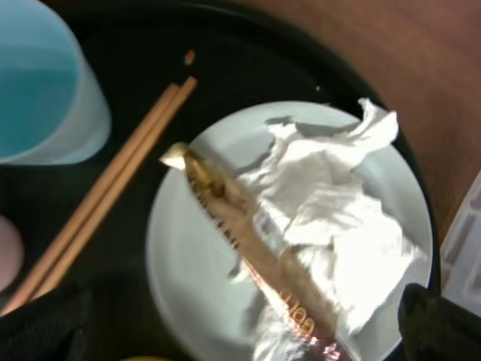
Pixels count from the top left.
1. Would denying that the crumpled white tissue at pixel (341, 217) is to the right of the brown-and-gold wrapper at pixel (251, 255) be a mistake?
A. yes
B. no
A.
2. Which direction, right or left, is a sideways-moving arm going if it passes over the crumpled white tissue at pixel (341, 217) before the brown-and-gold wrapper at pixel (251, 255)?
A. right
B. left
B.
